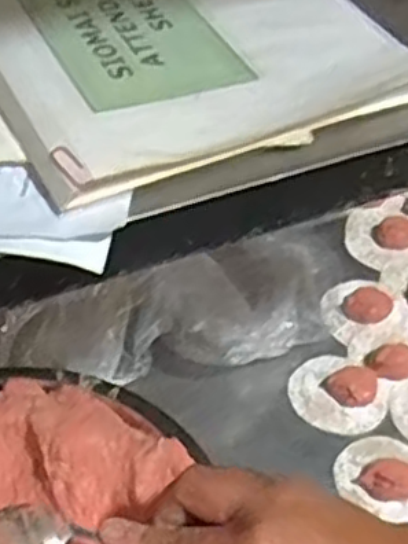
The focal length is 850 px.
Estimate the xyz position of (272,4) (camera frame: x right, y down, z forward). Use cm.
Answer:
(4.2, -16.5, 54.8)

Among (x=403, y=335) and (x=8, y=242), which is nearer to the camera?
(x=8, y=242)

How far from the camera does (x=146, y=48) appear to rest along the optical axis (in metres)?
0.486

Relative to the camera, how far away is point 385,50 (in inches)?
19.72

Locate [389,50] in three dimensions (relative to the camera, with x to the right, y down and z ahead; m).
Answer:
(0.104, -0.125, 0.500)

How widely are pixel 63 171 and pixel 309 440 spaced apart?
35.8cm

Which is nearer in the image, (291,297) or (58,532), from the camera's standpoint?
(58,532)

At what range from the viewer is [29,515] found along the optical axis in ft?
1.392

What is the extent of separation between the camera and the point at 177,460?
50.5 cm

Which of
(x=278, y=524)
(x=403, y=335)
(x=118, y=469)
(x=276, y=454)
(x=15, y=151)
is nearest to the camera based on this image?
(x=278, y=524)

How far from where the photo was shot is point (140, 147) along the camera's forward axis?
425 millimetres

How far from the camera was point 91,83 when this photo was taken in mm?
460

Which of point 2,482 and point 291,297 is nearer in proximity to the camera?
point 2,482

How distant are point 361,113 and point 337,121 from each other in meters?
0.014

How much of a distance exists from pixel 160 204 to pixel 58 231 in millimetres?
52

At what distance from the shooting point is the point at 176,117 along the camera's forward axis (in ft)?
1.463

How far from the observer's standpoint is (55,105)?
44.1cm

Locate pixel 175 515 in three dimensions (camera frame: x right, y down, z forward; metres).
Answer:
(-0.015, 0.126, 0.431)

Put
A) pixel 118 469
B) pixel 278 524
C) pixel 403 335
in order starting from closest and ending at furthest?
pixel 278 524, pixel 118 469, pixel 403 335

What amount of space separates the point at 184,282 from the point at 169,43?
21.0cm

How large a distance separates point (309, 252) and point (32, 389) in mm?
329

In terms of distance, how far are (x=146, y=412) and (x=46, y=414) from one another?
67 mm

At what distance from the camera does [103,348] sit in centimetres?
65.4
